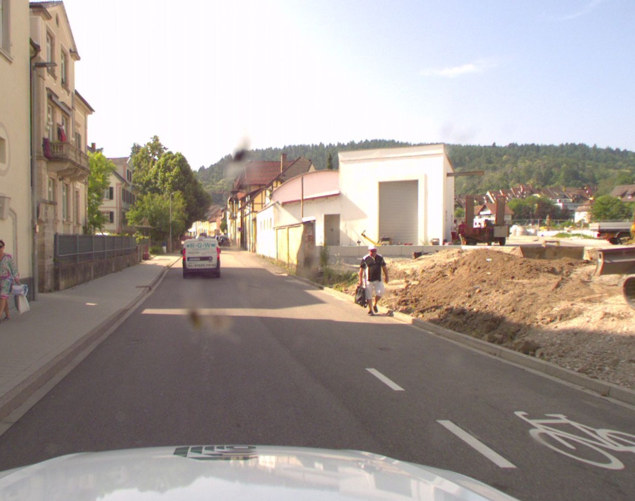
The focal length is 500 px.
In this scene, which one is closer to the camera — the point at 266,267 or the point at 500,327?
the point at 500,327

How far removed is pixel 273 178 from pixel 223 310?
164 feet

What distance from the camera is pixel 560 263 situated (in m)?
12.9

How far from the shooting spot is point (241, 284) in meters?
20.0

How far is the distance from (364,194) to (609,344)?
85.6ft

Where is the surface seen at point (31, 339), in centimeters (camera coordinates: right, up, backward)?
(-463, -143, -738)

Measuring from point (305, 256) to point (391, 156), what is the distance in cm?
1147

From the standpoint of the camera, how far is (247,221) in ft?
213

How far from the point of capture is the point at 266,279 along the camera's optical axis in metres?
22.9

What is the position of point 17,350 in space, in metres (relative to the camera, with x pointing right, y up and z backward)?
(-4.36, -1.44, -6.57)

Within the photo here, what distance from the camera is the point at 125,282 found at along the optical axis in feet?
62.2

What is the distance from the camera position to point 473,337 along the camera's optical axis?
30.4 feet

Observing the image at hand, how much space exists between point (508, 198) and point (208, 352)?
33541mm

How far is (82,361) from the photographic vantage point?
669cm

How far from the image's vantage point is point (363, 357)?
7.61 metres

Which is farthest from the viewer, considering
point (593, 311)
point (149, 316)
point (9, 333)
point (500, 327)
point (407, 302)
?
point (407, 302)

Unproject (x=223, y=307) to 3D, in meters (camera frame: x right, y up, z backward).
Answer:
(-2.56, -1.49, -13.13)

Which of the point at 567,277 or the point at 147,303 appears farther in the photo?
the point at 147,303

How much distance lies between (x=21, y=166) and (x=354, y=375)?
10.1 meters

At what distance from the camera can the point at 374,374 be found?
6548 mm

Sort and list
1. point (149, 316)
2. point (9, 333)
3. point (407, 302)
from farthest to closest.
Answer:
point (407, 302) → point (149, 316) → point (9, 333)

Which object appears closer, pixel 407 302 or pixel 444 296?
pixel 444 296

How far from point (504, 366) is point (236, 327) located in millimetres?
4691
